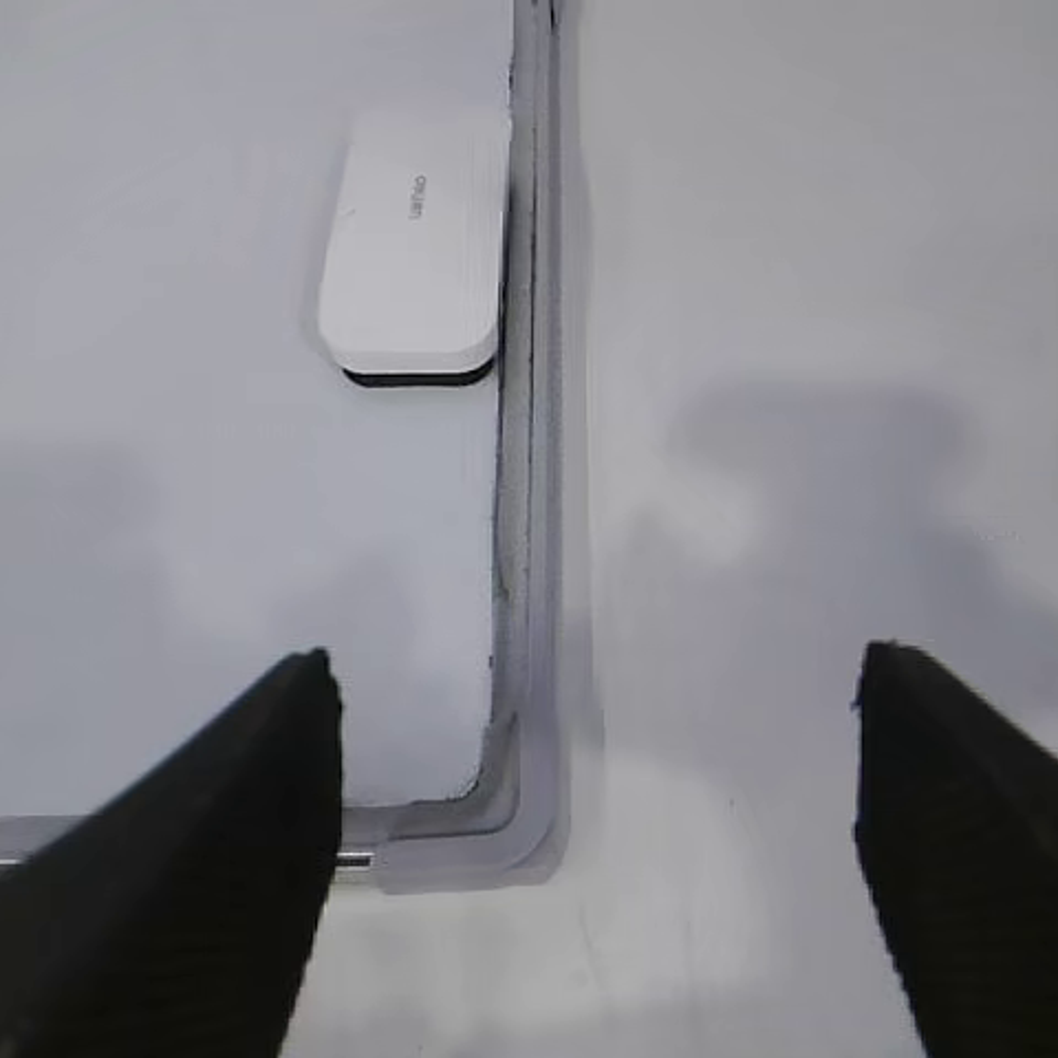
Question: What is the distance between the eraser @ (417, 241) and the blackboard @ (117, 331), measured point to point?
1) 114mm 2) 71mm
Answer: 1

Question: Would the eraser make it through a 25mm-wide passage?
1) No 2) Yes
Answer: 1

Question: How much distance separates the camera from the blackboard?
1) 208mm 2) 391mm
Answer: 2

